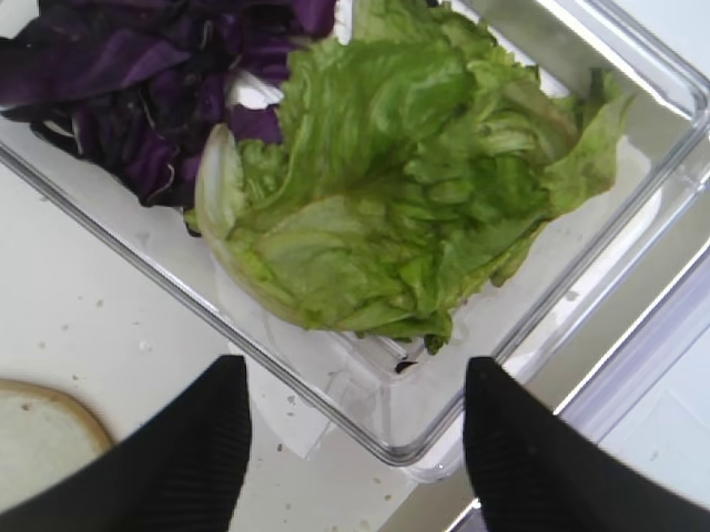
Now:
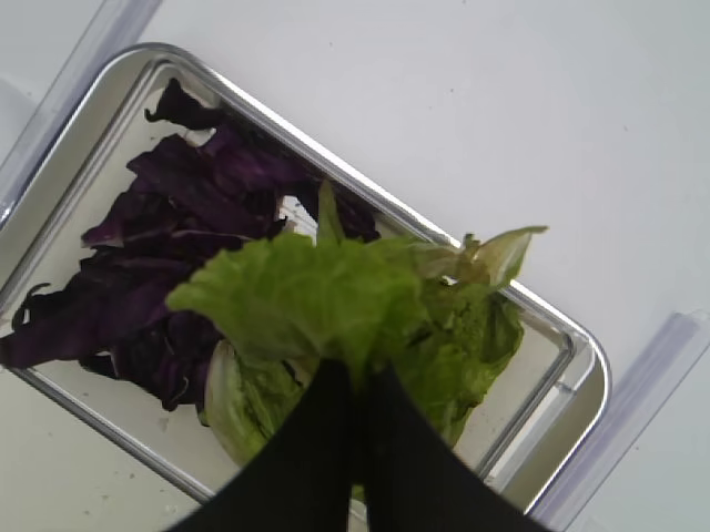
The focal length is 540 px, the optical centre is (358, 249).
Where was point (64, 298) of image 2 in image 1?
[16, 45]
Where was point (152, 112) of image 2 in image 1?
out of view
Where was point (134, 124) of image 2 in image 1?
out of view
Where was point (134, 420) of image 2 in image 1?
[105, 232]
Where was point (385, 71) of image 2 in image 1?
out of view
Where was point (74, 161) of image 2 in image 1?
out of view
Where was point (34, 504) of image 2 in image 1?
out of view
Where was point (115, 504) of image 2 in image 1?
[78, 335]
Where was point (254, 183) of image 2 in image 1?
out of view
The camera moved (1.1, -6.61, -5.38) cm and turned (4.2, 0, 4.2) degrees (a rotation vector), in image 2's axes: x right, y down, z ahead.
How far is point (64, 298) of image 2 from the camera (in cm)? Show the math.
Match in image 1: (16, 45)
Lens distortion: small
Corrected for the turn = (16, 45) rotated by (-4.2, 0, -4.2) degrees = (11, 114)
Disparity in y = 114 - 298 = -184 px
Pixels from centre = 114 - 249 = -135 px
Depth = (focal length * move down - pixels from centre * move ahead) / disparity = (540 * (-6.61) - (-135) * (-5.38)) / (-184) = (-3569.4 - 726.3) / (-184) = -4295.7 / (-184) = 23.3 cm
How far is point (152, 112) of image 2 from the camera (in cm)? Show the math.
Match in image 1: out of view, so can't triangulate
Estimated depth ~ 24.5 cm
